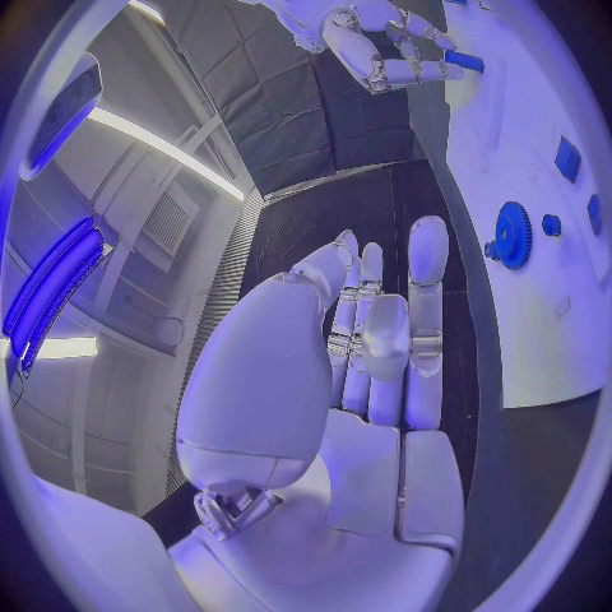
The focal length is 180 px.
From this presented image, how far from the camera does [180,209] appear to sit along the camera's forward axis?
1276 mm

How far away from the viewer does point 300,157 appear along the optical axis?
3.353 ft

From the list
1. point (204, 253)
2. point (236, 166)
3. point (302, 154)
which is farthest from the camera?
point (236, 166)

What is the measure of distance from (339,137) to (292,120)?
0.302 metres

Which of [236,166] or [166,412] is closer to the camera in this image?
[166,412]

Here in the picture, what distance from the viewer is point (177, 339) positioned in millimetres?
1250

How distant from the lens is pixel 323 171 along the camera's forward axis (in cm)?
107.9

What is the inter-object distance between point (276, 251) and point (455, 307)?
1.003 meters

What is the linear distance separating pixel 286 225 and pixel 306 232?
7.72 inches

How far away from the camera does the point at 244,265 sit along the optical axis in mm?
1176

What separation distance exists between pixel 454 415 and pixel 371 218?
2.709ft

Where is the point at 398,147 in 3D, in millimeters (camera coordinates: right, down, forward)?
(555, -801, 830)

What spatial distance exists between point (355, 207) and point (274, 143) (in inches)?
25.57

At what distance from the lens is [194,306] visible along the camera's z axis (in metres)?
1.379

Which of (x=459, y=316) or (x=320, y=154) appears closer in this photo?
(x=459, y=316)

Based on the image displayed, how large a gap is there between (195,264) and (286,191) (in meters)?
0.993

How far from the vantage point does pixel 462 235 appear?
239 mm

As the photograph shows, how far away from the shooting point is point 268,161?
42.07 inches

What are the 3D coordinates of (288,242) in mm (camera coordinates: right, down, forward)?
(-129, -320, 1045)

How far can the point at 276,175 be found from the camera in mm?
1159

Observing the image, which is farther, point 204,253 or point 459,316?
point 204,253

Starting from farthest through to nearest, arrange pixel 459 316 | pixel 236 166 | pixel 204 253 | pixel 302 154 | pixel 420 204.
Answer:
pixel 236 166 > pixel 204 253 > pixel 302 154 > pixel 420 204 > pixel 459 316

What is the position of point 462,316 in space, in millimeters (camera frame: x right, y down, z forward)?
(634, 32, 559)
